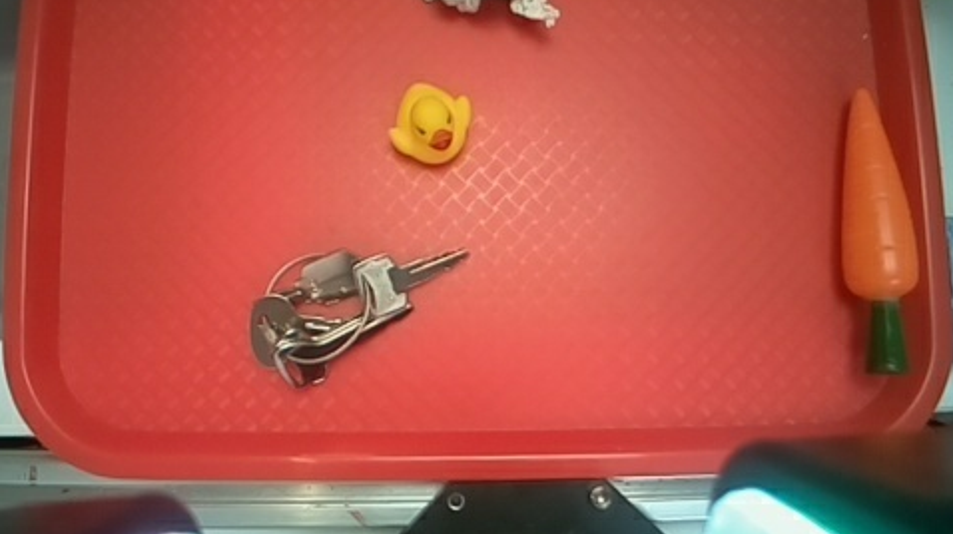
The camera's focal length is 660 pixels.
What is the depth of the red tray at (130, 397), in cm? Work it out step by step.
Actual size ≈ 40.5 cm
Edges: (12, 150), (936, 150)
Apparent size = 936 - 12 = 924 px
Distance = focal length · actual size / apparent size = 660 · 40.5 / 924 = 28.9 cm
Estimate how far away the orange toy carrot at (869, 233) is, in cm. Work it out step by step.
Actual size ≈ 2.9 cm
Edges: (840, 233), (914, 233)
Apparent size = 914 - 840 = 74 px
Distance = focal length · actual size / apparent size = 660 · 2.9 / 74 = 25.9 cm
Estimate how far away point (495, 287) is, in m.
0.29
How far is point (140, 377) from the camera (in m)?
0.28
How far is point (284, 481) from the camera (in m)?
0.27
